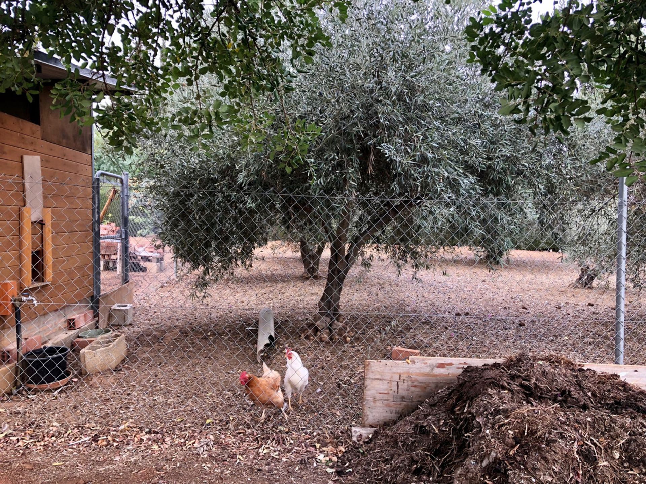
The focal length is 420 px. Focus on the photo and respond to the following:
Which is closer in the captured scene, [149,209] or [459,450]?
[459,450]

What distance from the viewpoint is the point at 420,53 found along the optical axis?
4367 mm

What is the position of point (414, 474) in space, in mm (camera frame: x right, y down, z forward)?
(535, 1366, 2449)

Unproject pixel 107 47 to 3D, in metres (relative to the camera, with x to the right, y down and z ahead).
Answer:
(-1.70, -1.53, 3.28)

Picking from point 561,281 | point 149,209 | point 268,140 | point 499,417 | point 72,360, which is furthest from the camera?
point 561,281

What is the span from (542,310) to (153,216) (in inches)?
269

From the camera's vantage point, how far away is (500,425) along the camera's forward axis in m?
2.33

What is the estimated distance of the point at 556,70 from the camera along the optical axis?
200 cm

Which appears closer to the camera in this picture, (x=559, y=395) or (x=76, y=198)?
(x=559, y=395)

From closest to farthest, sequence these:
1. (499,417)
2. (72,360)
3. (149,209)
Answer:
(499,417), (72,360), (149,209)

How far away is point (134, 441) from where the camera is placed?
320cm

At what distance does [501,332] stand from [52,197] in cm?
651

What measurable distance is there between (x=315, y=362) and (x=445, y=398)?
8.06 feet

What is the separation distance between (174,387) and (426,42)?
4.57 meters

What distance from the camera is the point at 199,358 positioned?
533 centimetres

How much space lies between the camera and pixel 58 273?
17.0 feet

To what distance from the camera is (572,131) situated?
19.3 ft

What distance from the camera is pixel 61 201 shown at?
5332mm

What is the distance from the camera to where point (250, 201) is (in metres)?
4.63

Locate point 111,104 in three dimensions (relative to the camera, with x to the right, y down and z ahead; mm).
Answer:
(-1746, -1139, 3445)

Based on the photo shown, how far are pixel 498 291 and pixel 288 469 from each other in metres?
7.44

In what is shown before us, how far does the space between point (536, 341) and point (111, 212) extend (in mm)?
7686

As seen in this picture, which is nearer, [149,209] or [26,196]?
[26,196]
